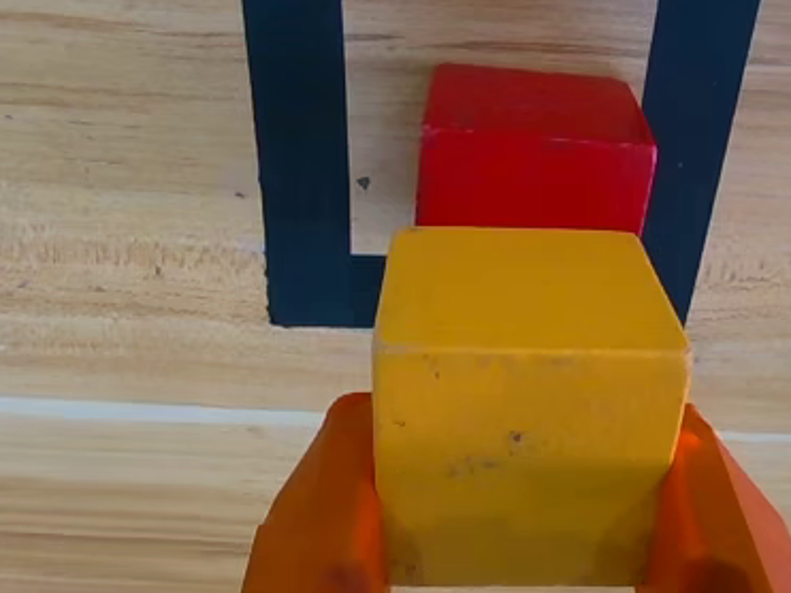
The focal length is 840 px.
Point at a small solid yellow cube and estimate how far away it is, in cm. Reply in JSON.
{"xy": [527, 399], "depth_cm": 11.0}
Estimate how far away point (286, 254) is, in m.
0.195
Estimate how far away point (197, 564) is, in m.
0.256
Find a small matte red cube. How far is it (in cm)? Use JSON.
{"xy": [540, 171], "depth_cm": 14.1}
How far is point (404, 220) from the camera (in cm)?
19.0
